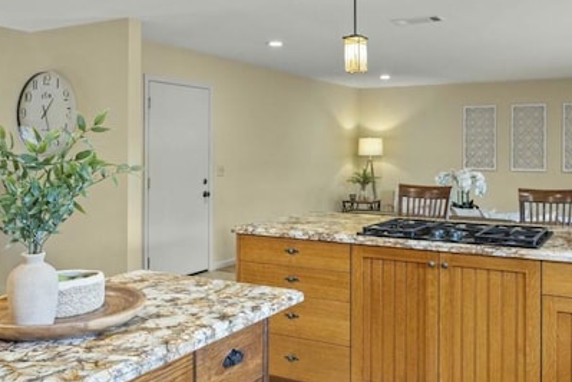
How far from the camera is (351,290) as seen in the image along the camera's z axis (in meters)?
2.96

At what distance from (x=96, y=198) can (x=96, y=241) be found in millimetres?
343

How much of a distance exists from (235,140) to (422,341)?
420 cm

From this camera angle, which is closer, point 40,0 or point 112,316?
point 112,316

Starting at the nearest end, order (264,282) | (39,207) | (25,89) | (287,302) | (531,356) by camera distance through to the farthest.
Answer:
(39,207) → (287,302) → (531,356) → (264,282) → (25,89)

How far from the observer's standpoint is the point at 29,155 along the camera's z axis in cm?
135

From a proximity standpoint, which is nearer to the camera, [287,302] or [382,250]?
[287,302]

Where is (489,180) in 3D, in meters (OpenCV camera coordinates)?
(3.07, -0.16, 8.35)

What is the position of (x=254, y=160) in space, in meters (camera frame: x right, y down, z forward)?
(-0.37, -0.38, 6.91)

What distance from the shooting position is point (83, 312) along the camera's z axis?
1.47 meters

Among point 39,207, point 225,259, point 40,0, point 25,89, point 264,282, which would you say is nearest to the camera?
point 39,207

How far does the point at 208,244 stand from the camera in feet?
20.5

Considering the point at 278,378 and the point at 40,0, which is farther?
the point at 40,0

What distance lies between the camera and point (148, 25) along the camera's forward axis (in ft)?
15.4

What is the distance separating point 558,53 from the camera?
18.6 feet

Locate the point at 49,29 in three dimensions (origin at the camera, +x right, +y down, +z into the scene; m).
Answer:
(-1.98, -1.36, 4.88)

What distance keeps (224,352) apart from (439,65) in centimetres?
575

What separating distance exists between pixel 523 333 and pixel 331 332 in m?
0.98

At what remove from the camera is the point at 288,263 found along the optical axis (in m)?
3.16

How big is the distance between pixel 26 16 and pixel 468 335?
3.92 m

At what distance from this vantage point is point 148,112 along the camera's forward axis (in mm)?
5450

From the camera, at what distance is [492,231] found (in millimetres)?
2865

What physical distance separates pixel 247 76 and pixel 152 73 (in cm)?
148
